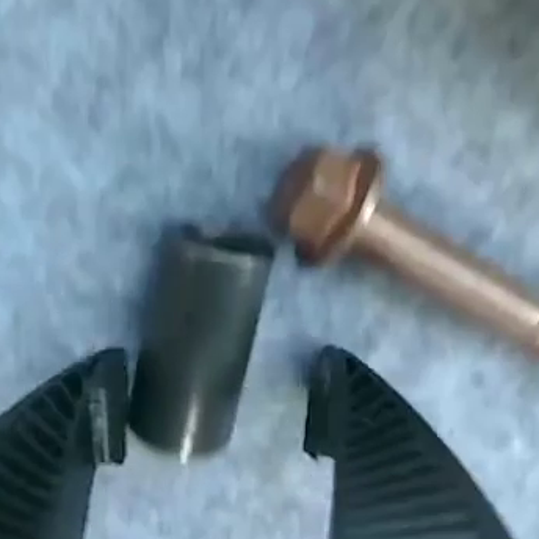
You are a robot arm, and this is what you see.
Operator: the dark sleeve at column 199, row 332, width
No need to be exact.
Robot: 2 centimetres
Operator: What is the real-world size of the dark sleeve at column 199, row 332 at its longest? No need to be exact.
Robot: 4 centimetres
